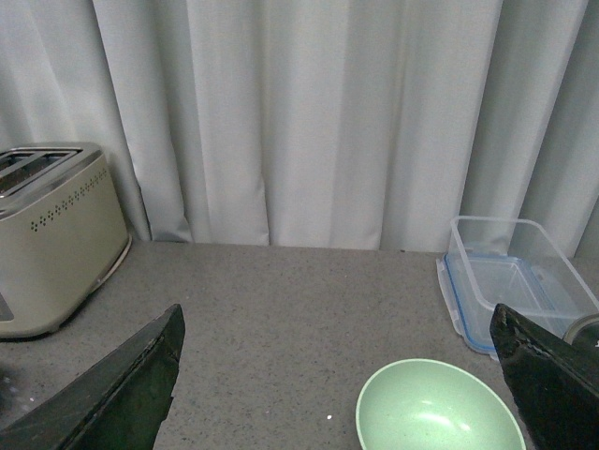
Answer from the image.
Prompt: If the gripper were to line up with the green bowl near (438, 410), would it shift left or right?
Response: Right

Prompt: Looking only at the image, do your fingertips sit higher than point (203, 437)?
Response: Yes

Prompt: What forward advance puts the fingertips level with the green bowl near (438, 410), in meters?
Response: Around 0.152 m

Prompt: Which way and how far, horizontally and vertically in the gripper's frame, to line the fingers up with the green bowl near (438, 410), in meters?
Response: 0.129 m to the right; 0.267 m down

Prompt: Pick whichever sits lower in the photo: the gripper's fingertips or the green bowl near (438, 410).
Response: The green bowl near (438, 410)

